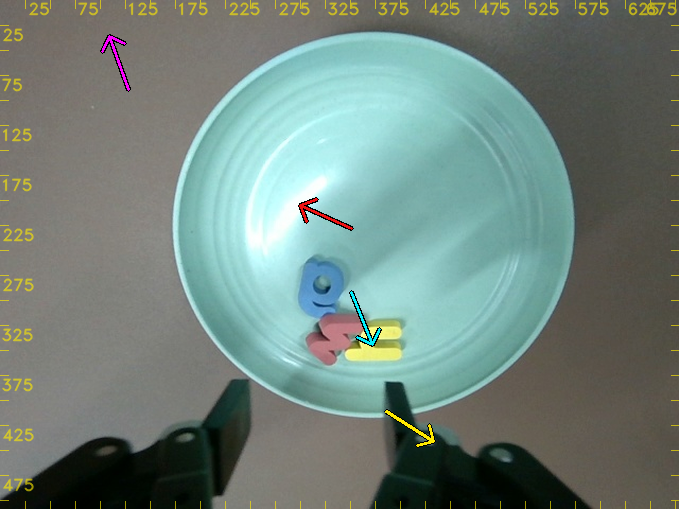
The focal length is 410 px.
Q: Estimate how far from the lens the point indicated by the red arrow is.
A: 0.223 m
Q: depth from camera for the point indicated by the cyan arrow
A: 0.242 m
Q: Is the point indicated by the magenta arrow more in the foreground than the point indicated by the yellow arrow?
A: no
